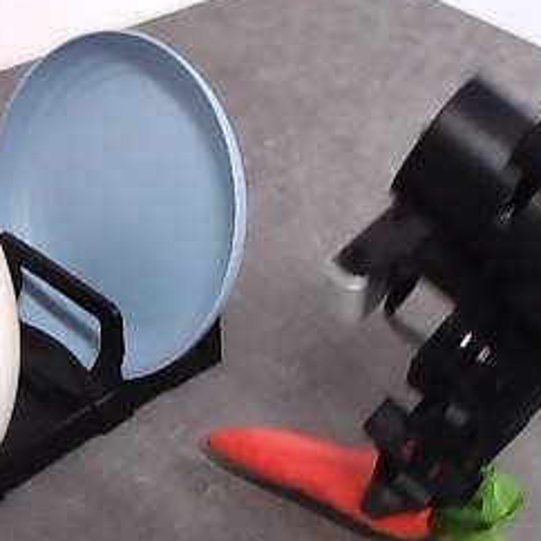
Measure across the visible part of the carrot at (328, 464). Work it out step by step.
Physical size ≈ 3.5 cm
Edges: (313, 500), (338, 443)
Apparent size = √((338 - 313)² + (500 - 443)²) = 62 px
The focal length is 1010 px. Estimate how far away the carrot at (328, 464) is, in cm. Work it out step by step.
Distance = focal length × physical size / apparent size = 1010 × 3.5 / 62 = 57.0 cm
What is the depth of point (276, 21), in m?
0.983
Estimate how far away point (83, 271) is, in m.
0.613
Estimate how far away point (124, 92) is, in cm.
59.6
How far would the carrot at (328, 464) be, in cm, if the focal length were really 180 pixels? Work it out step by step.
Distance = focal length × physical size / apparent size = 180 × 3.5 / 62 = 10.2 cm
